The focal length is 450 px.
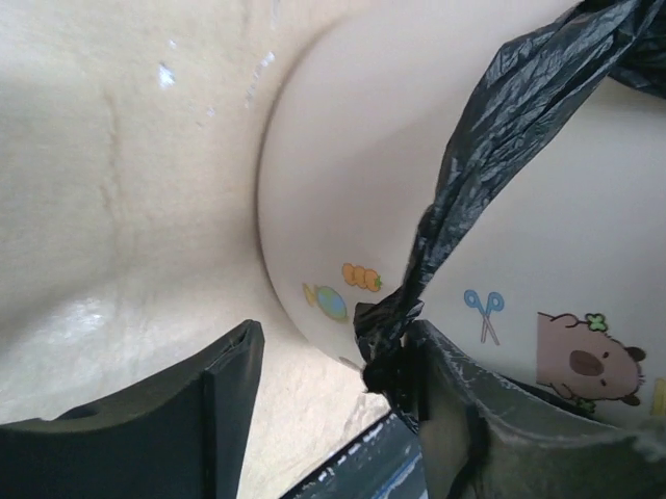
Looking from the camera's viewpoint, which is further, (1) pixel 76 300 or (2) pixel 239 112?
(2) pixel 239 112

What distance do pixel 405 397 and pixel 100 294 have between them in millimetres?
114

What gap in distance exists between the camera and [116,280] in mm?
169

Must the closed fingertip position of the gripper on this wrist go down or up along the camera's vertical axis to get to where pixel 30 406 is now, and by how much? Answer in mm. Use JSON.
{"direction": "down", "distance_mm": 26}

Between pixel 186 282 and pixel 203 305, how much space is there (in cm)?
1.5

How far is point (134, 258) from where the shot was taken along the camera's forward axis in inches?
6.83

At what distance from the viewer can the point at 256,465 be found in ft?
0.796

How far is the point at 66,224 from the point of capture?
6.02 inches

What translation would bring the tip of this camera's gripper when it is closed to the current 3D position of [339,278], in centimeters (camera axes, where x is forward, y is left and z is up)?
(2.7, -0.1, 1.5)

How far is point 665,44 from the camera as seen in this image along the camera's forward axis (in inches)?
3.76

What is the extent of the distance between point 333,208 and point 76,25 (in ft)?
0.333

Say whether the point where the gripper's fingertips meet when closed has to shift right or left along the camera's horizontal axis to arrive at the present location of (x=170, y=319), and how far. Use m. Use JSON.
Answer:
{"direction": "left", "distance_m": 0.069}

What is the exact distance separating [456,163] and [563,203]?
0.112ft

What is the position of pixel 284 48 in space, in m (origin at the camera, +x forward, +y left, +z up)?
(0.215, 0.023, 0.096)

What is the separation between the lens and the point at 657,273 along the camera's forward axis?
10.3cm

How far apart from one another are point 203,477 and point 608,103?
0.428 ft

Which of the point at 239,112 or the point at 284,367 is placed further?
the point at 284,367

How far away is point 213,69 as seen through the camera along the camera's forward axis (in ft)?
0.615

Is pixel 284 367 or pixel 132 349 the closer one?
pixel 132 349

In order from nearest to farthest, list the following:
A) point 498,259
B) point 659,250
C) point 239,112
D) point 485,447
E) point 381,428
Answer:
point 485,447 → point 659,250 → point 498,259 → point 239,112 → point 381,428

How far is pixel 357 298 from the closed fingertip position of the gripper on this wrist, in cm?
2.5

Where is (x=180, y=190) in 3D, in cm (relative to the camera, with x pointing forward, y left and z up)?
(18.4, 6.1, 2.4)

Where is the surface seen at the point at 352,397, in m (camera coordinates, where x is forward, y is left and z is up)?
(0.310, -0.014, -0.103)

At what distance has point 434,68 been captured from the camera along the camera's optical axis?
145mm

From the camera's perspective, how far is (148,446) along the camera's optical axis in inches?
2.93

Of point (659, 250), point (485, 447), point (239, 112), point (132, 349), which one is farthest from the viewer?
point (239, 112)
